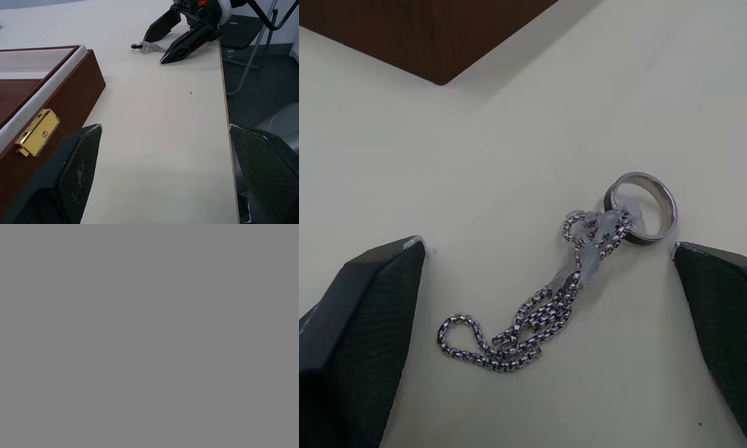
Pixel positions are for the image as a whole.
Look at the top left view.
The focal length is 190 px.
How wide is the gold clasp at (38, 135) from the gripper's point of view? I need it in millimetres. 18 millimetres
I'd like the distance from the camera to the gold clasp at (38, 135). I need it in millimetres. 132 millimetres
